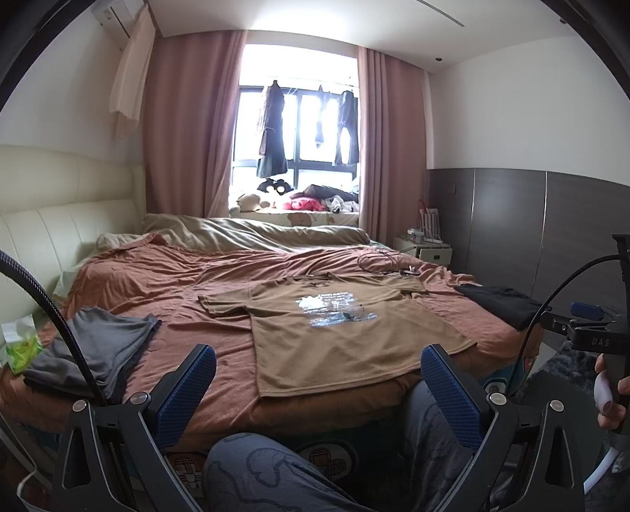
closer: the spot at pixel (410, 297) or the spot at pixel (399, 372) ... The spot at pixel (399, 372)
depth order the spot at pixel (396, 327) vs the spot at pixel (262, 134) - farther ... The spot at pixel (262, 134)
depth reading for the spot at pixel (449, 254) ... 196.0cm
